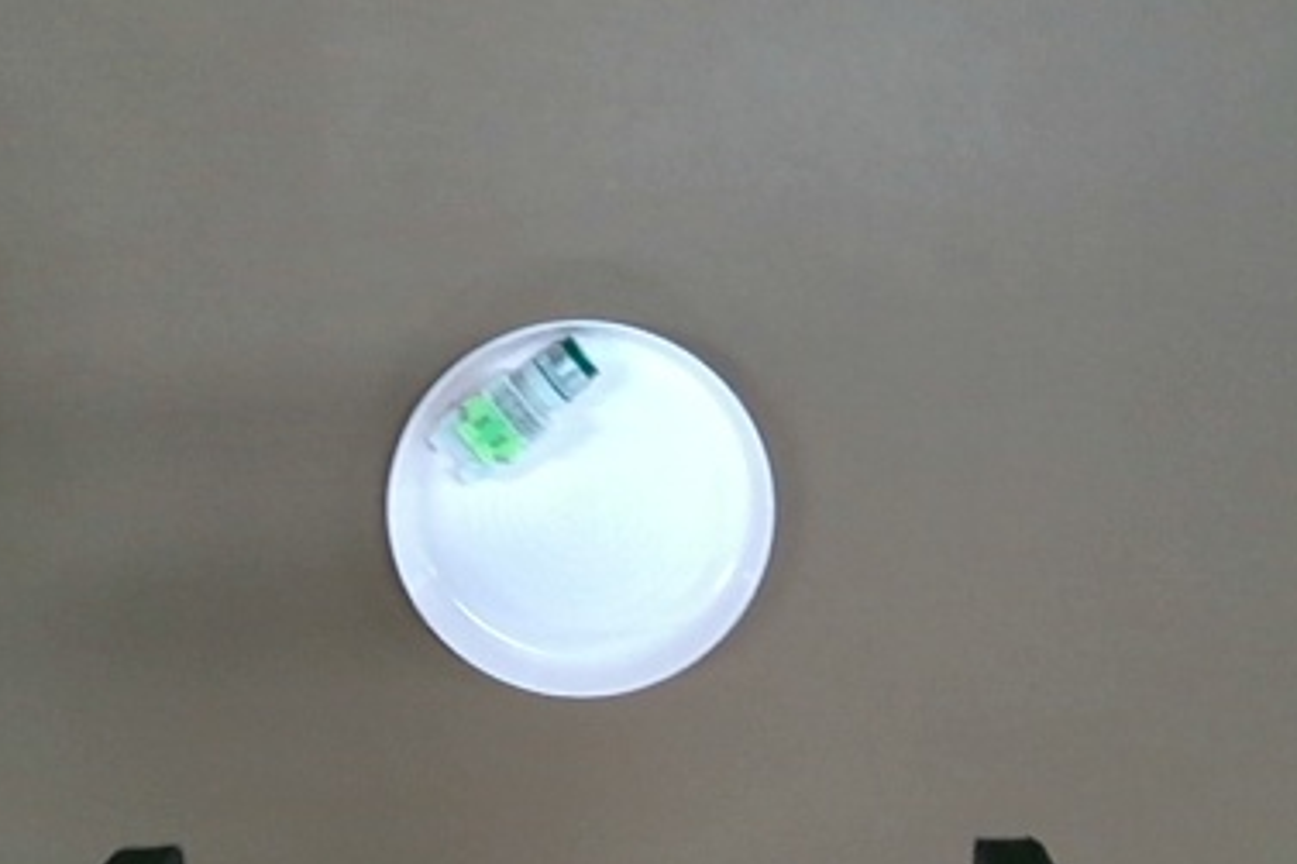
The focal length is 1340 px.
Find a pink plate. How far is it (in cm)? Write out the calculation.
Pixel: (631, 566)
Endpoints: (387, 509), (775, 509)
Span in the image = 775 - 387 = 388 px
Real span ≈ 18.7 cm
Depth = focal length * real span / span in the image = 1340 * 18.7 / 388 = 64.6 cm
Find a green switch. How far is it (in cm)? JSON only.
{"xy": [517, 411], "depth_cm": 62.0}
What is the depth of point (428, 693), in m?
0.666
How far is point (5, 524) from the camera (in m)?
0.645
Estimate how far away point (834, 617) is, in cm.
67.0
